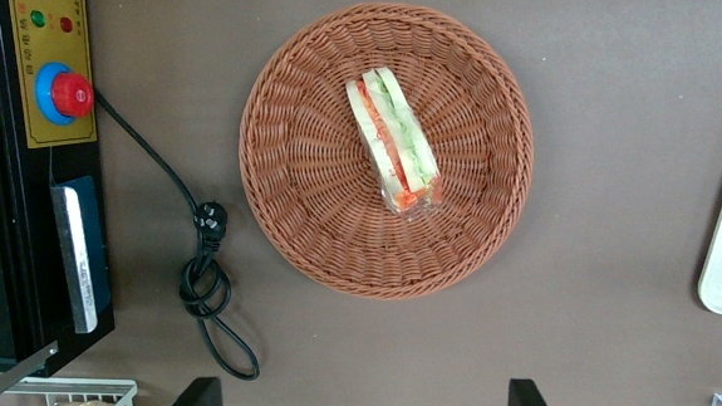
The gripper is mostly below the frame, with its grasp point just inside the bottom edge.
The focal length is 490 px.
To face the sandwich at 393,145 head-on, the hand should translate 0.3 cm to the right and 8.2 cm up.
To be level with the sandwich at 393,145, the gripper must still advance 29.5 cm.
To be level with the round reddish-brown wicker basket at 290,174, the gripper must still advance 38.7 cm.
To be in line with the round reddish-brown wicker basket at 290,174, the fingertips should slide 11.2 cm to the left.
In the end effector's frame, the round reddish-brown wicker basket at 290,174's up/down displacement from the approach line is 5.1 cm up.
